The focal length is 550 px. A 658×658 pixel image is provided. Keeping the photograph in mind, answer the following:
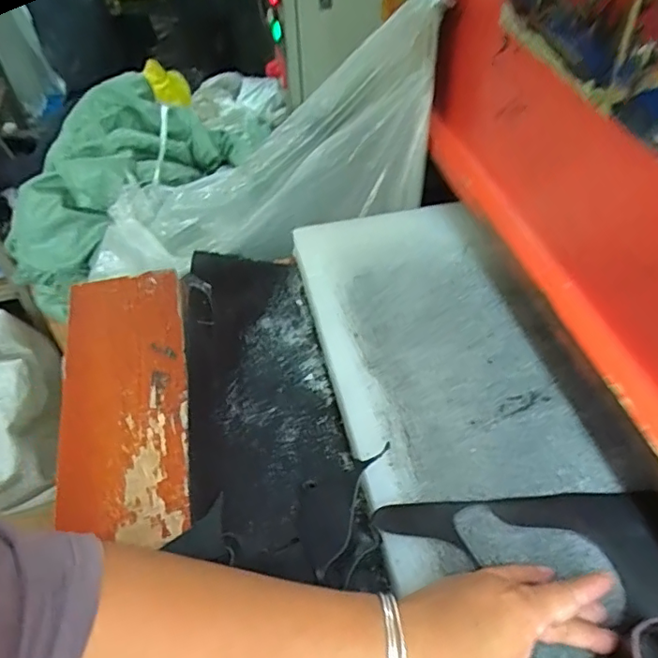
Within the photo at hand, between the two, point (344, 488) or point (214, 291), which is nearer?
point (344, 488)

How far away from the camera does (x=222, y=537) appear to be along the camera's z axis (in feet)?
1.370

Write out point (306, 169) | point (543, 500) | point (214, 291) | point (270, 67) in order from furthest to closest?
point (270, 67), point (306, 169), point (214, 291), point (543, 500)

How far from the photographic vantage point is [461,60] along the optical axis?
1.866 feet

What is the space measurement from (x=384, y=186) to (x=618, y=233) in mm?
299

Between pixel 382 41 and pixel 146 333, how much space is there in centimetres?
37.6

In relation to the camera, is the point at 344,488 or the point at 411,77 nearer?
the point at 344,488

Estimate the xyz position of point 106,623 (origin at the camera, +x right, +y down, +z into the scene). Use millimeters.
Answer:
(-110, 146, 274)

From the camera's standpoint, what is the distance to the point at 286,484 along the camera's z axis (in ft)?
1.510

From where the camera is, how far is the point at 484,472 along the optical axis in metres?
0.428

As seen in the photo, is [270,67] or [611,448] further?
[270,67]

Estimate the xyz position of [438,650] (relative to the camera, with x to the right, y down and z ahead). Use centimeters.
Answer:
(5.9, 17.4, 29.3)

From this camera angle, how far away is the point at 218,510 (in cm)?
43.0

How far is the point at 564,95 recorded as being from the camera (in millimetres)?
430

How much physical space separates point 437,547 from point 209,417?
0.221 metres

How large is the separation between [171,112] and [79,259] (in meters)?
0.326

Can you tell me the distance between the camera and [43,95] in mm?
1710

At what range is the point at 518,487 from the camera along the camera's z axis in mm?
419

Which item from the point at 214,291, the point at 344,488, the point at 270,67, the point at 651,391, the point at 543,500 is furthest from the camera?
the point at 270,67

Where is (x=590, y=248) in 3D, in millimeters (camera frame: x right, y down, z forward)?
(205, -63, 429)

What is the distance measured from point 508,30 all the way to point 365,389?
12.88 inches

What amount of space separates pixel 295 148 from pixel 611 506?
0.521 m

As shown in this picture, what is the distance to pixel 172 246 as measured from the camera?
0.823 metres
